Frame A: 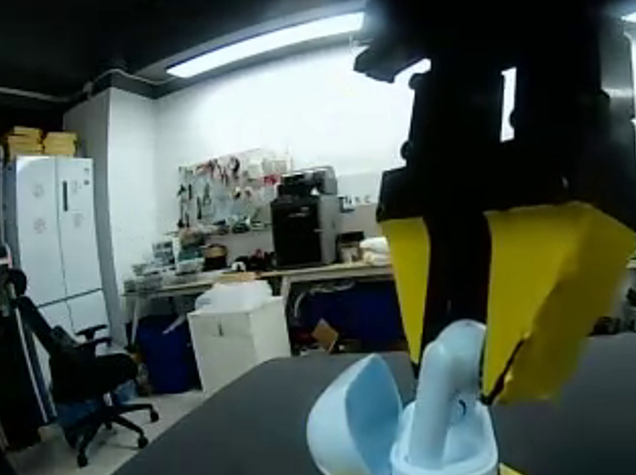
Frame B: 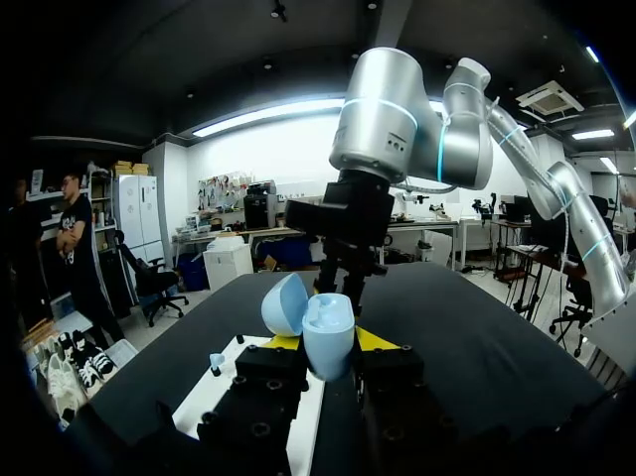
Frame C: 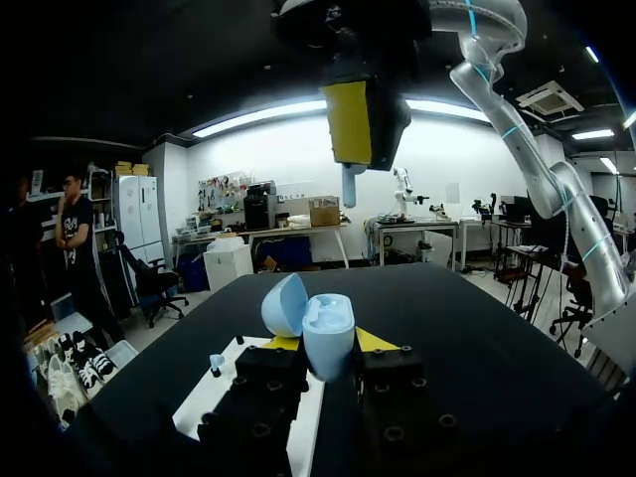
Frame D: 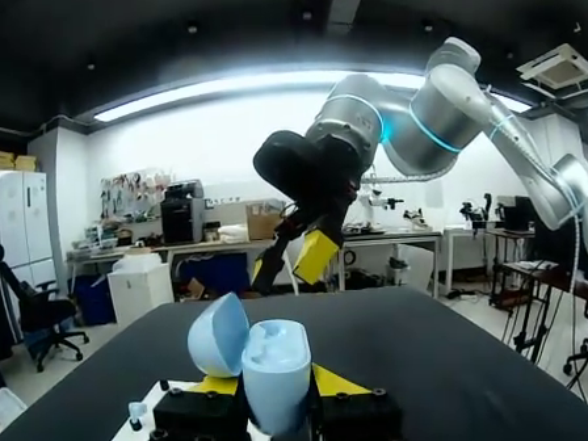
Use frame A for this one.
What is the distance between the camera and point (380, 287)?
Around 9.3 ft.

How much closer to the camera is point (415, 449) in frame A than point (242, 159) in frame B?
9.6 ft.

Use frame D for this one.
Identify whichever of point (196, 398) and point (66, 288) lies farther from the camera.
Point (66, 288).

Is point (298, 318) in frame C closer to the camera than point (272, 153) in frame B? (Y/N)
Y.

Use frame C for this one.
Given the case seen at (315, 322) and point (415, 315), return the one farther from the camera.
Point (415, 315).

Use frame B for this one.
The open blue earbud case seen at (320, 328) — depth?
Around 0.3 ft.

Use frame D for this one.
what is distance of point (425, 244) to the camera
Around 8.7 ft.

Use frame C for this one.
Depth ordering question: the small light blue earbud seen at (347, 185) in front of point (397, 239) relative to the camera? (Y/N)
Y.

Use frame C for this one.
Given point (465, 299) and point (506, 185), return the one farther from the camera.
Point (506, 185).

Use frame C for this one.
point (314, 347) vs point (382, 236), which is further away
Point (382, 236).

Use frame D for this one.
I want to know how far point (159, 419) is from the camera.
Around 0.2 ft.

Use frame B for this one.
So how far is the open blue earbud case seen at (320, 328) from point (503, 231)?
Around 11.3 ft.

